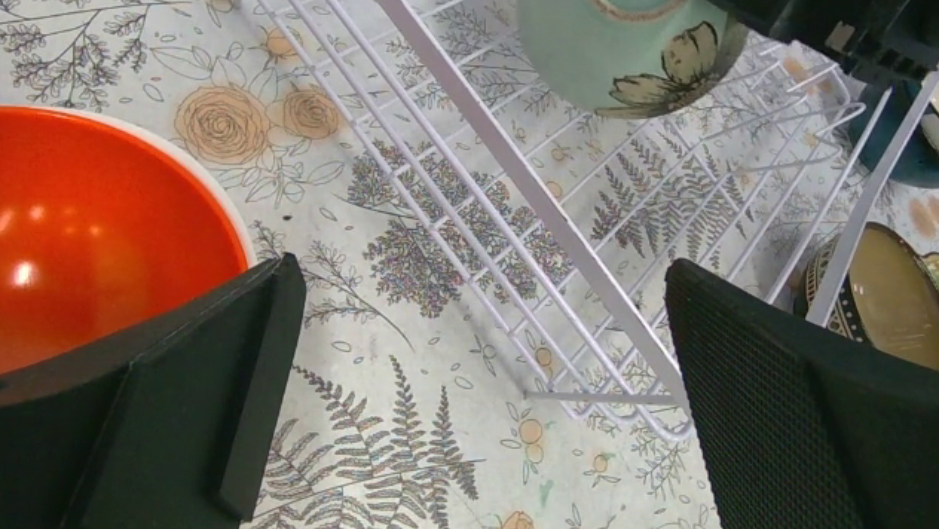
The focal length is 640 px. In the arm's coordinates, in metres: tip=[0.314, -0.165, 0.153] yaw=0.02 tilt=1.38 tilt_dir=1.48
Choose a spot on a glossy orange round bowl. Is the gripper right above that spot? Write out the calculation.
Glossy orange round bowl: at (51, 226)
Where the gripper would land: (302, 370)
Gap right in the image ≈ -0.095 m
Gap up in the image ≈ 0.031 m
Image right, in the arm's axes = (cos(yaw), sin(yaw)) = (cos(0.02), sin(0.02)) = (1.000, 0.020)
Image up, in the arm's axes = (-sin(yaw), cos(yaw)) = (-0.020, 1.000)
Move = gap right · image right + gap up · image up = -0.095 · (1.000, 0.020) + 0.031 · (-0.020, 1.000) = (-0.096, 0.029) m
Target = tip + move = (0.314, -0.165) + (-0.096, 0.029) = (0.218, -0.136) m
Length of the move = √((-0.096)² + 0.029²) = 0.100 m
Lined up (within 0.02 m)? 0.100 ≥ 0.02, so no
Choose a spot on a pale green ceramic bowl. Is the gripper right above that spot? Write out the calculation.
Pale green ceramic bowl: at (632, 45)
Where the gripper would land: (302, 370)
Gap right in the image ≈ 0.101 m
Gap up in the image ≈ 0.136 m
Image right, in the arm's axes = (cos(yaw), sin(yaw)) = (cos(0.02), sin(0.02)) = (1.000, 0.020)
Image up, in the arm's axes = (-sin(yaw), cos(yaw)) = (-0.020, 1.000)
Move = gap right · image right + gap up · image up = 0.101 · (1.000, 0.020) + 0.136 · (-0.020, 1.000) = (0.098, 0.138) m
Target = tip + move = (0.314, -0.165) + (0.098, 0.138) = (0.412, -0.027) m
Length of the move = √(0.098² + 0.138²) = 0.169 m
Lined up (within 0.02 m)? 0.169 ≥ 0.02, so no
